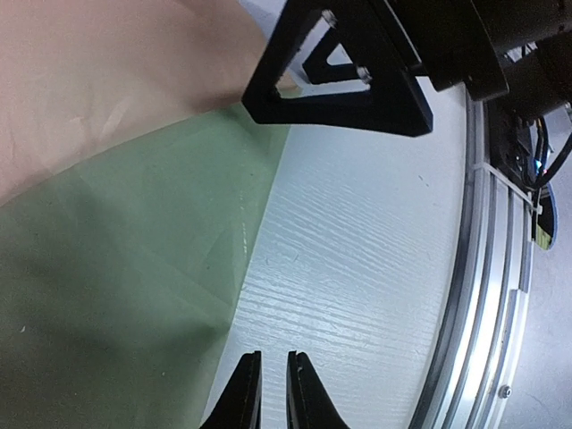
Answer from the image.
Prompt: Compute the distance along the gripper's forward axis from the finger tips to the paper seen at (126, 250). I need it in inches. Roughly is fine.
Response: 2 inches

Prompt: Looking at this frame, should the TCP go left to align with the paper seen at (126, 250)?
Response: Yes

